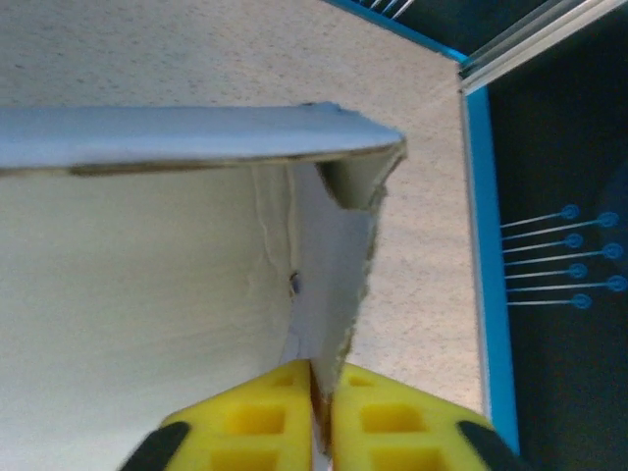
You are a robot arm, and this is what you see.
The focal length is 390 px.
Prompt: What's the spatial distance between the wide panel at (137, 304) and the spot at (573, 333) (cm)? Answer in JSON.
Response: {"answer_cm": 48.1}

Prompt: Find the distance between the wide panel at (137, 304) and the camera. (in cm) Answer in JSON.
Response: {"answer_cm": 28.8}

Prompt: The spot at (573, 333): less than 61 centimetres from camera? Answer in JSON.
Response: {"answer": true}

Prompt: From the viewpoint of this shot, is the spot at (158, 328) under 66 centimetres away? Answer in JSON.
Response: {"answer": true}

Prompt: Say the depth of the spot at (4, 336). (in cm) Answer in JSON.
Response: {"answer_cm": 25.0}

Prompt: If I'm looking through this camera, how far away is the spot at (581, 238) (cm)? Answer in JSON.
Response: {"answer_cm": 46.3}

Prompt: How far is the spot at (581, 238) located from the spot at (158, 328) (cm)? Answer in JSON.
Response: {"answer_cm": 48.0}

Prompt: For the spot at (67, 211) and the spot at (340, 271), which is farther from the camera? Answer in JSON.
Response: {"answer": "spot at (67, 211)"}

